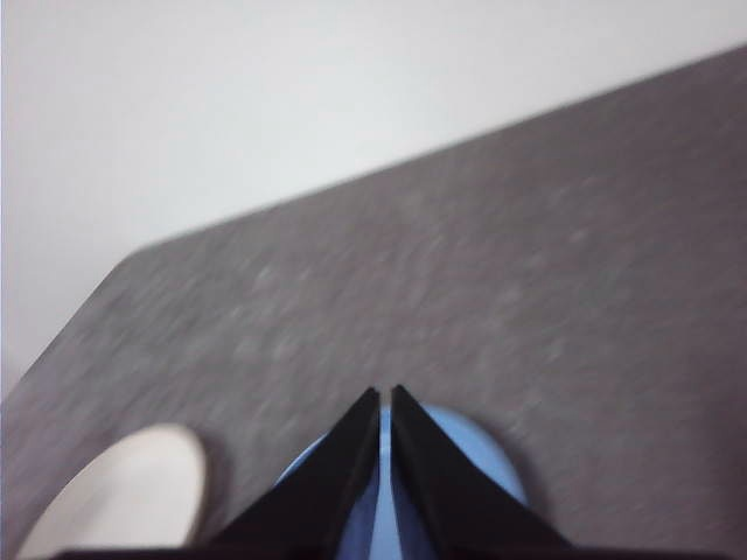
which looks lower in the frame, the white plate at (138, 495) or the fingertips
the white plate at (138, 495)

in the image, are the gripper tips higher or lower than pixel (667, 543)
higher

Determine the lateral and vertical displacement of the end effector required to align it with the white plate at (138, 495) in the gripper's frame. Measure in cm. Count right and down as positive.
-22.1, +28.3

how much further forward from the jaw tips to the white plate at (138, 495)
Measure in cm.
27.1

